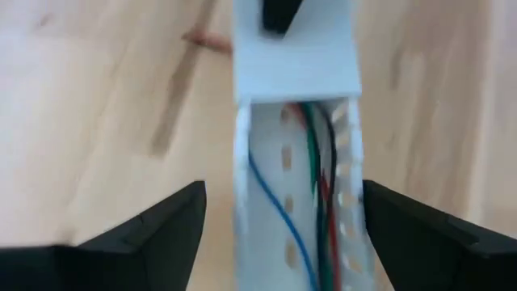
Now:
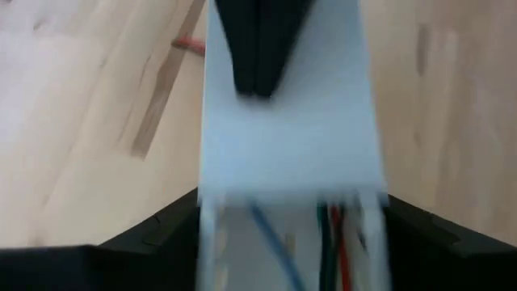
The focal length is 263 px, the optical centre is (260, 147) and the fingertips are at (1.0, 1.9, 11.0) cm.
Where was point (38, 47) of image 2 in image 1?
[42, 46]
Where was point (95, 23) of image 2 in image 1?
[105, 23]
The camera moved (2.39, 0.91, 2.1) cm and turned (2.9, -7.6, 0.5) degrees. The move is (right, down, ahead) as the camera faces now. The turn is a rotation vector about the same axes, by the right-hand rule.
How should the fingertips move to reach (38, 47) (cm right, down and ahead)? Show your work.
Same point in image 1: (42, 46)
Lens distortion: small
With the camera's turn undone = (42, 46) rotated by (-2.9, 7.6, -0.5) degrees = (98, 71)
Parallax in x = 98 - 38 = 60 px
Pixels from centre = 98 - 260 = -162 px
Depth = (focal length * move right - pixels from centre * move ahead) / parallax = (263 * 2.39 - (-162) * 2.1) / 60 = (628.57 - (-340.2)) / 60 = 968.77 / 60 = 16.1 cm
Right of the camera ~ -13.8 cm
Down from the camera ~ -6.3 cm
From the fingertips = (right, down, depth) - fingertips = (-13.8, -6.3, 16.1) - (1.0, 1.9, 11.0) = (-14.8, -8.2, 5.1) cm
If I closed now, would that point be between the fingertips? no
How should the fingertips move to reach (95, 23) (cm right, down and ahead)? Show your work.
Same point in image 1: (105, 23)
Lens distortion: small
With the camera's turn undone = (105, 23) rotated by (-2.9, 7.6, -0.5) degrees = (151, 47)
Parallax in x = 151 - 95 = 56 px
Pixels from centre = 151 - 260 = -109 px
Depth = (focal length * move right - pixels from centre * move ahead) / parallax = (263 * 2.39 - (-109) * 2.1) / 56 = (628.57 - (-228.9)) / 56 = 857.47 / 56 = 15.3 cm
Right of the camera ~ -9.8 cm
Down from the camera ~ -7.4 cm
From the fingertips = (right, down, depth) - fingertips = (-9.8, -7.4, 15.3) - (1.0, 1.9, 11.0) = (-10.8, -9.3, 4.3) cm
If I closed now, would that point be between the fingertips? no
